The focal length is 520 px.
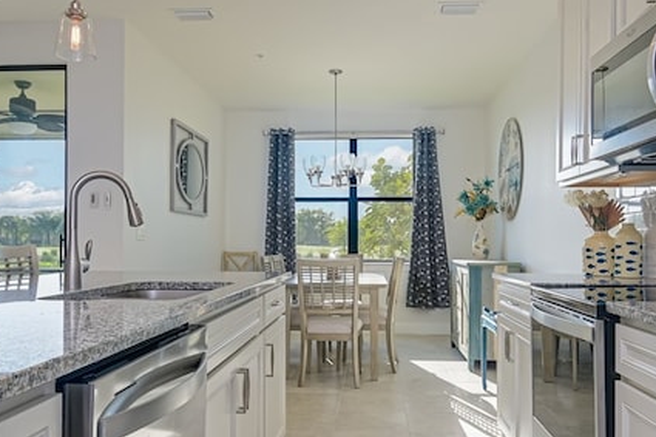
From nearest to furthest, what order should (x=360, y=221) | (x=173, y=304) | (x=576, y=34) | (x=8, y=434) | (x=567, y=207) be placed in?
1. (x=8, y=434)
2. (x=173, y=304)
3. (x=576, y=34)
4. (x=567, y=207)
5. (x=360, y=221)

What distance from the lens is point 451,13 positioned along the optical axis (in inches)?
138

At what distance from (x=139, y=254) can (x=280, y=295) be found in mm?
1807

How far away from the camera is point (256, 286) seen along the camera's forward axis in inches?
80.9

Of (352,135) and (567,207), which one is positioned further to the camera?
(352,135)

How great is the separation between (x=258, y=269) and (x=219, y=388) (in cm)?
437

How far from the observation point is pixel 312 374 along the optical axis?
4.30 metres

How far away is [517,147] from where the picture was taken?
4.62 meters

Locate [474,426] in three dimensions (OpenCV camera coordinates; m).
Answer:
(0.86, 1.22, 3.03)

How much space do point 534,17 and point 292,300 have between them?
2913mm

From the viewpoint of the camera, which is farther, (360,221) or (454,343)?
(360,221)

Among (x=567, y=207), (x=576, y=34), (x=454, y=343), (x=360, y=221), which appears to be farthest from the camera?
(x=360, y=221)

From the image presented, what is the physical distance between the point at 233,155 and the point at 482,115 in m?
2.98

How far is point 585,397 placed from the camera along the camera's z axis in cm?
159

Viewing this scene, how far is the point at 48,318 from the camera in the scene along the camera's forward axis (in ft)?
3.57

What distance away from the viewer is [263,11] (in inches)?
140

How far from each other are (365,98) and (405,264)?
1.96 meters

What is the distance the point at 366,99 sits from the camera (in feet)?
18.9

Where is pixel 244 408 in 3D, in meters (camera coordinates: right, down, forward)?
(-0.29, 0.65, 1.81)

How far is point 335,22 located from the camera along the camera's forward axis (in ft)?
12.2

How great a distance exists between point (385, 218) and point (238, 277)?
4013 millimetres

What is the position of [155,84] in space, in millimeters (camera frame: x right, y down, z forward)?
(-1400, -1090, 4325)

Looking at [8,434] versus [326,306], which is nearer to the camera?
[8,434]
